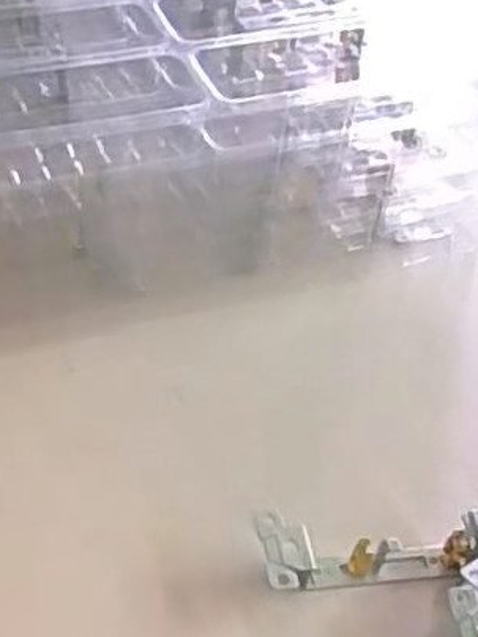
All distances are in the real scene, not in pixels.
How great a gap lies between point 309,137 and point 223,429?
14.3 cm

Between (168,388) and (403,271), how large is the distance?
154mm

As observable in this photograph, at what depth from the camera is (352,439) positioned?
43.6 cm

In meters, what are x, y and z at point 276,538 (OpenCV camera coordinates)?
(0.014, 0.085, 0.357)

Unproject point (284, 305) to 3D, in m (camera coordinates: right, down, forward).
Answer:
(0.023, -0.007, 0.480)

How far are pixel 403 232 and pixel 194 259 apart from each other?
129mm

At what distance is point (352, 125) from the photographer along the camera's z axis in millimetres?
444

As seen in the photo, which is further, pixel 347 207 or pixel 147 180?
pixel 347 207

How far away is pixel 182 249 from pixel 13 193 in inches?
3.72

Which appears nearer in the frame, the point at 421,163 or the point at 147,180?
the point at 147,180

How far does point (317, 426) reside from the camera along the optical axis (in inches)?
17.23

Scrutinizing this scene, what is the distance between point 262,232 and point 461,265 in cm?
11.8

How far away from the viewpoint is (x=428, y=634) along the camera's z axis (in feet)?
1.180

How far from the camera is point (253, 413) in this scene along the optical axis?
1.433 ft

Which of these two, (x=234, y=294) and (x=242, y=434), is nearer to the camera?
(x=242, y=434)

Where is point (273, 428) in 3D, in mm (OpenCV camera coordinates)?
(16, 51, 433)

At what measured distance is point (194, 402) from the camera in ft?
1.429

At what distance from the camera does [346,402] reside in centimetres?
44.8

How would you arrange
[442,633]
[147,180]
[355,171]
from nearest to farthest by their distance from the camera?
1. [442,633]
2. [147,180]
3. [355,171]

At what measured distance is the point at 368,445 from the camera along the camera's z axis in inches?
17.12

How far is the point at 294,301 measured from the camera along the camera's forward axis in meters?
0.482

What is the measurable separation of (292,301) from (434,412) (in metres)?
0.091

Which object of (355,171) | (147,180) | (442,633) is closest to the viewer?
(442,633)
